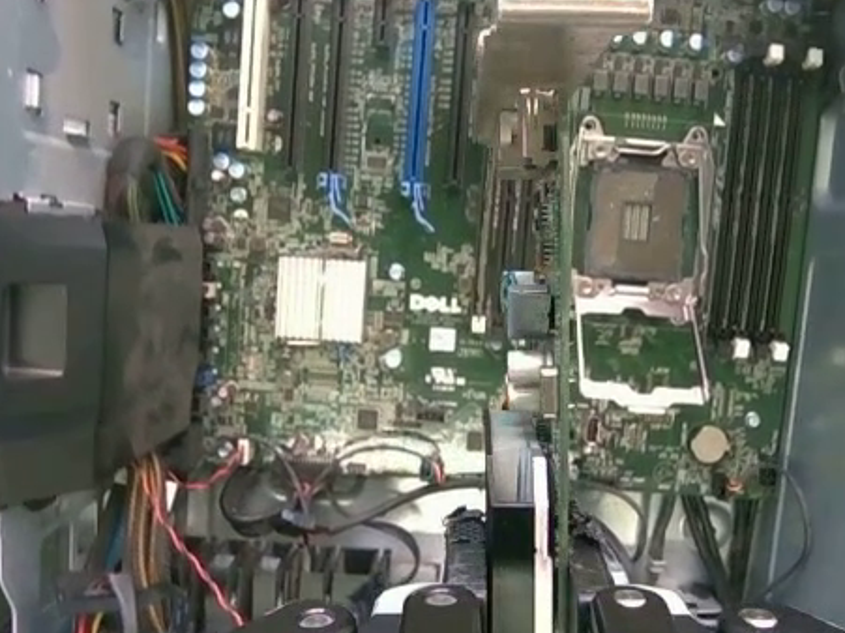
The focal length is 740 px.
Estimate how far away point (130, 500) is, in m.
0.315
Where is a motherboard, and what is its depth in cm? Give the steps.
Pixel: (377, 244)
Opposite edges: (212, 161), (806, 198)
Size in pixels = sqrt((806 - 212)**2 + (198 - 161)**2) = 595 px
Actual size ~ 30.4 cm
Depth = focal length * actual size / size in pixels = 740 * 30.4 / 595 = 37.8 cm
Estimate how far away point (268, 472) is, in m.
0.387
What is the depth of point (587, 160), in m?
0.376
